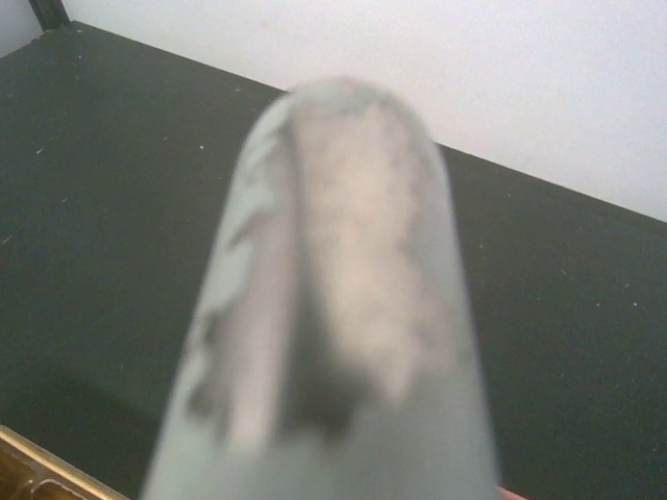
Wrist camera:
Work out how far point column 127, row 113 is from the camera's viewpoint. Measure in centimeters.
That's 44.5 centimeters.
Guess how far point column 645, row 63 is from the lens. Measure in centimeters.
I'd say 31.4 centimeters.
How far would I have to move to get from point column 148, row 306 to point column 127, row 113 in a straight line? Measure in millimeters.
Around 241 millimeters.
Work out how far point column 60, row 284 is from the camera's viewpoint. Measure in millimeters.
About 314 millimeters.
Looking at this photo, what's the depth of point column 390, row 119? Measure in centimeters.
Somewhere near 42.4 centimeters.
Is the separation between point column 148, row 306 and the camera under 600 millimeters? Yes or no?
yes
